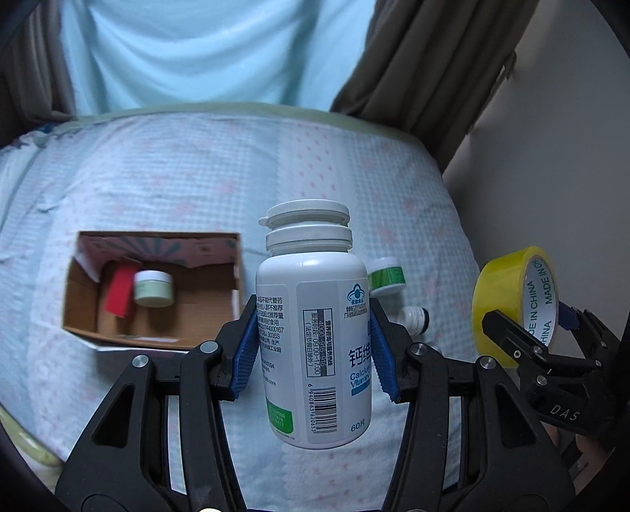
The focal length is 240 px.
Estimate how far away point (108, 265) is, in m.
0.337
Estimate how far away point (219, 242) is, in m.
0.344
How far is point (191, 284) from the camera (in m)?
0.373
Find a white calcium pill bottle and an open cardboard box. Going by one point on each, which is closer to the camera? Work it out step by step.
White calcium pill bottle: pixel (315, 339), depth ≈ 7.9 cm
Open cardboard box: pixel (203, 299), depth ≈ 36.8 cm
Depths: 7.9 < 36.8
Closer: white calcium pill bottle
